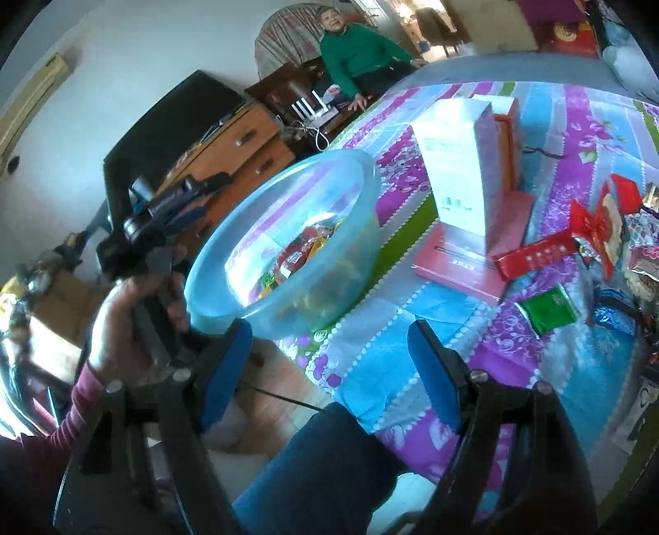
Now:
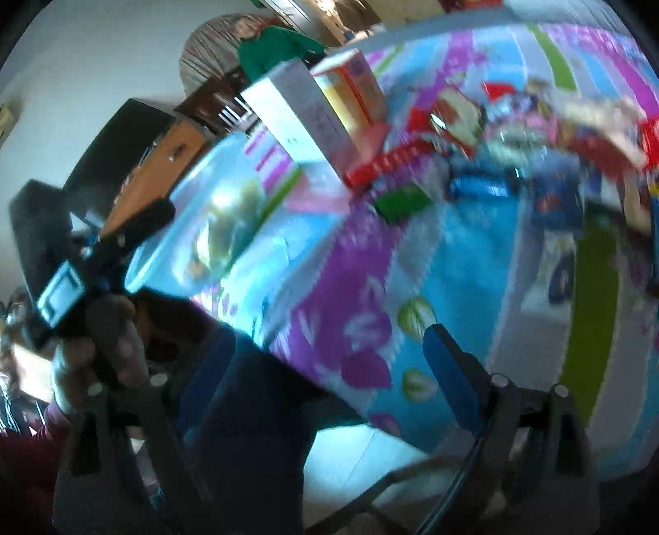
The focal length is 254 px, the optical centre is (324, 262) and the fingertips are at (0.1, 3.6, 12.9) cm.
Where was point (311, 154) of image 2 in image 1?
[468, 223]
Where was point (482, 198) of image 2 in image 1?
[612, 330]
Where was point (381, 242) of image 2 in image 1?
[526, 353]
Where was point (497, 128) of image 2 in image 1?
[640, 259]
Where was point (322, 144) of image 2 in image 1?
[488, 217]
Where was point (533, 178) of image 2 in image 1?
[650, 320]
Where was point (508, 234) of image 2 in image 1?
[620, 370]
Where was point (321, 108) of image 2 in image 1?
[497, 174]
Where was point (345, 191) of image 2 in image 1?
[490, 277]
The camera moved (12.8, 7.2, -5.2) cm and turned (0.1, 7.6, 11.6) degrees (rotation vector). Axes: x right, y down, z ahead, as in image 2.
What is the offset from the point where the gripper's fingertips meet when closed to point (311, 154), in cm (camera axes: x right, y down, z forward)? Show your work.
Match in image 1: (468, 223)
Lens distortion: too large to triangulate
Depth by eye ≈ 30.8 cm
Right of the camera ≈ -1.7 cm
Down from the camera ≈ -14.1 cm
Offset = (right, down, depth) − fingertips = (-1.7, -14.1, 30.8) − (0.1, 3.6, 12.9) = (-1.8, -17.7, 17.9) cm
Would closing now pinch that exact spot? no
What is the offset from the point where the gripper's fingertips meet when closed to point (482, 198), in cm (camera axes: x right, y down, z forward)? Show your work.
Match in image 1: (612, 330)
Lens distortion: too large to triangulate
Depth by eye ≈ 20.7 cm
Right of the camera ≈ 15.4 cm
Down from the camera ≈ -6.2 cm
Offset = (right, down, depth) − fingertips = (15.4, -6.2, 20.7) − (0.1, 3.6, 12.9) = (15.3, -9.8, 7.8) cm
Would closing now pinch that exact spot? no
